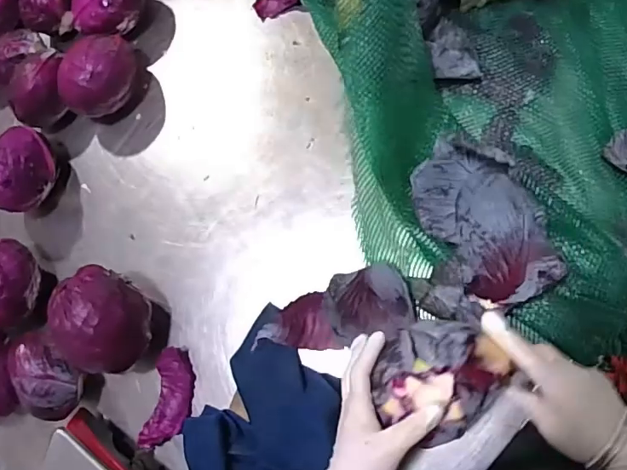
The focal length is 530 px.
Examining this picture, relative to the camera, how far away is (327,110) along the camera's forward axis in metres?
0.627

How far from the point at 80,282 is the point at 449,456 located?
0.435 metres

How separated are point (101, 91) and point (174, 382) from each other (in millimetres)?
366

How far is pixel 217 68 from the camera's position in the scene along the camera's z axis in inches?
26.56

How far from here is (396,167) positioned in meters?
0.544

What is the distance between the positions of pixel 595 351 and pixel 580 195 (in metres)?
0.171

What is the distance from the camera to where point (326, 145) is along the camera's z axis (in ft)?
2.007

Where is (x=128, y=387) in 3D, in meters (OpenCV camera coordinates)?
(-0.239, 0.188, 0.614)

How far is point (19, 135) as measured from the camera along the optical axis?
0.605 meters

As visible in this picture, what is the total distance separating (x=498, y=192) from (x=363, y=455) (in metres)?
0.287

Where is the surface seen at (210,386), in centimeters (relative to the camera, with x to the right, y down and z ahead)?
(-12.4, 17.3, 58.2)

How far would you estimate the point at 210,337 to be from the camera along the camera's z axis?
592 mm

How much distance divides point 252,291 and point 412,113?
0.265 metres

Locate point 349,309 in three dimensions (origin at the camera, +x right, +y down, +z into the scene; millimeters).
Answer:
(37, 79, 548)

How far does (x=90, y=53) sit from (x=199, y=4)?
186mm

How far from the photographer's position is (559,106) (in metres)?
0.536

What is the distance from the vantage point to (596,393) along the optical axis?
0.345 metres

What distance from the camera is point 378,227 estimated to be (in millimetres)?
540
